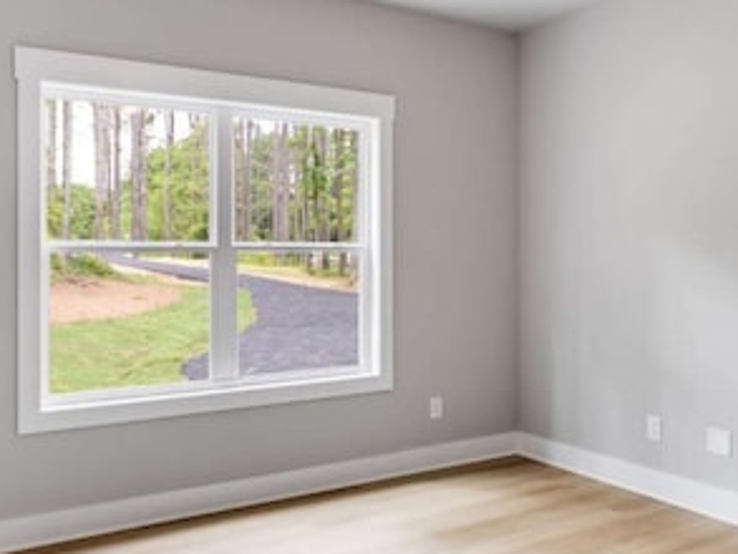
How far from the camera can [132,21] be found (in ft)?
11.5

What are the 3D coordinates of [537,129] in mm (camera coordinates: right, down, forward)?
(1053, -918, 4667)

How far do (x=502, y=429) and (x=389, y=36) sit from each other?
8.25 ft

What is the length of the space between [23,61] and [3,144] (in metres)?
0.37

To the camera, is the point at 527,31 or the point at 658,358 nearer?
the point at 658,358

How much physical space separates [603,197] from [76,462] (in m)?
3.09

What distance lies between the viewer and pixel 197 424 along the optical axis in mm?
3712

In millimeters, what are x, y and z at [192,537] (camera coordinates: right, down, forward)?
(-798, 1181, 3372)

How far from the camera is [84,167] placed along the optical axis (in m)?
3.53

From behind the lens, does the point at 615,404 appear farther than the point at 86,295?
Yes

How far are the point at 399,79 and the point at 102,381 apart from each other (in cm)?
232

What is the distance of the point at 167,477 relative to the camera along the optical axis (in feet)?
11.9

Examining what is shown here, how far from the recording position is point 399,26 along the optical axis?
4.33 m

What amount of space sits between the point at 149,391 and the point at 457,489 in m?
1.71

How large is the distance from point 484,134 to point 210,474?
260 cm

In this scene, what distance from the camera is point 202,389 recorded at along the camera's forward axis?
380 centimetres

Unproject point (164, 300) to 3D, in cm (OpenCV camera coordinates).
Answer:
(-103, 12, 375)

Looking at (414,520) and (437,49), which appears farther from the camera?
(437,49)

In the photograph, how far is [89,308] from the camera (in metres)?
3.54

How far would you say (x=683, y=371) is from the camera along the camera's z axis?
3823mm

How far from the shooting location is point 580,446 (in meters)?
4.39
